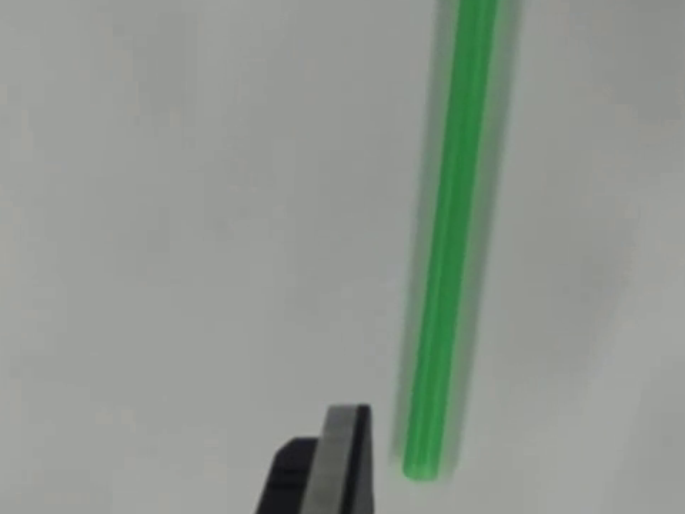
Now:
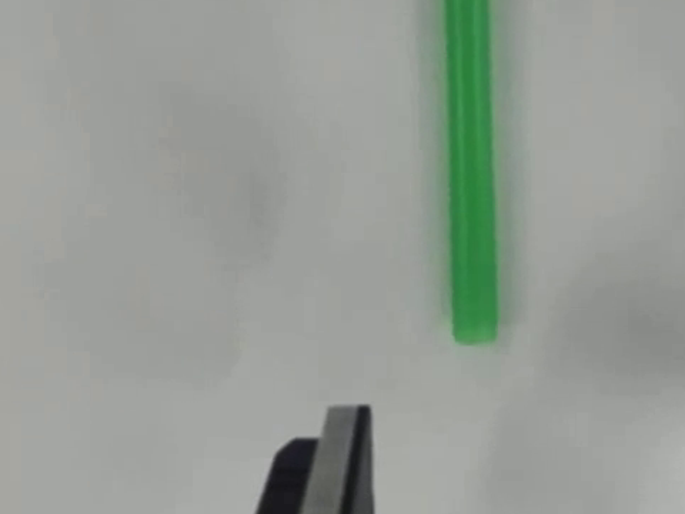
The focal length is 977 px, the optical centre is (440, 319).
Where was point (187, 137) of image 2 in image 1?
[251, 370]
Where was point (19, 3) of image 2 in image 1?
[122, 286]
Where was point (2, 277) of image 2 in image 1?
[125, 478]
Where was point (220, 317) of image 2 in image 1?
hidden
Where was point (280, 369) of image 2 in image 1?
out of view
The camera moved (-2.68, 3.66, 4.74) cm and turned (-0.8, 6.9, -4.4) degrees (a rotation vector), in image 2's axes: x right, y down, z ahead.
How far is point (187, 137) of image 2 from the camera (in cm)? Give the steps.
In image 1: (251, 370)
Lens distortion: small
Corrected for the turn = (251, 370) rotated by (0.8, -6.9, 4.4) degrees = (123, 338)
Parallax in y = 338 - 137 = 201 px
Pixels from centre = 338 - 319 = 19 px
Depth = (focal length · move down - pixels from centre · move ahead) / parallax = (977 · 3.66 - 19 · 4.74) / 201 = (3575.82 - 90.06) / 201 = 3485.76 / 201 = 17.3 cm
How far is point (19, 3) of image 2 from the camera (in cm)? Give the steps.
In image 1: (122, 286)
Lens distortion: small
Corrected for the turn = (122, 286) rotated by (0.8, -6.9, 4.4) degrees = (-10, 240)
Parallax in y = 240 - 3 = 237 px
Pixels from centre = 240 - 319 = -79 px
Depth = (focal length · move down - pixels from centre · move ahead) / parallax = (977 · 3.66 - (-79) · 4.74) / 237 = (3575.82 - (-374.46)) / 237 = 3950.28 / 237 = 16.7 cm
